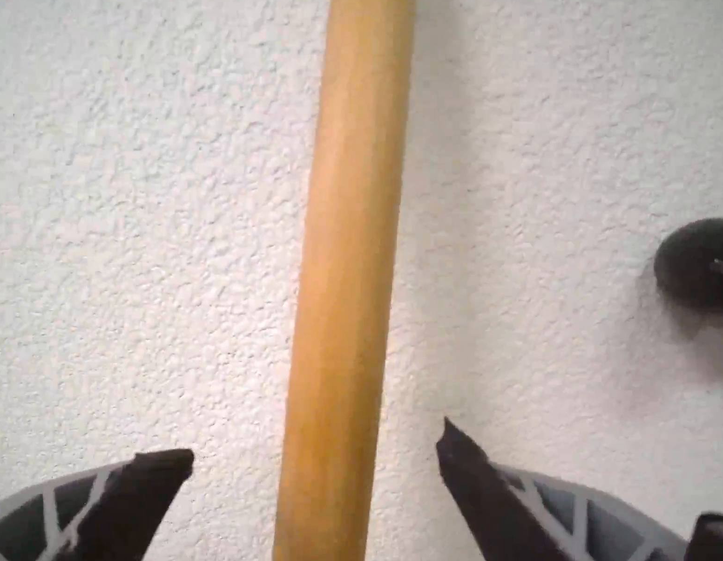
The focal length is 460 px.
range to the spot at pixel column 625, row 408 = 7.6 inches
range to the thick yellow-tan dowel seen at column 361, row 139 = 5.6 inches
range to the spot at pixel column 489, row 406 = 7.7 inches
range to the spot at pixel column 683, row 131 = 7.2 inches
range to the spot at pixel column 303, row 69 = 7.4 inches
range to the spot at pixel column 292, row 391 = 5.4 inches
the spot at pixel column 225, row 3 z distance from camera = 7.3 inches
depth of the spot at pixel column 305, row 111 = 7.4 inches
